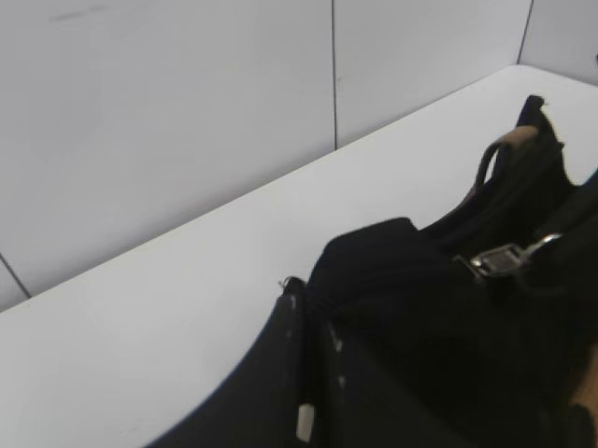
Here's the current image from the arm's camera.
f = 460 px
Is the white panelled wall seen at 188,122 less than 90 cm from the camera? yes
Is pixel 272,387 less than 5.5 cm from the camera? no
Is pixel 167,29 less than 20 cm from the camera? no
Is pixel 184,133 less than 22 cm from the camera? no
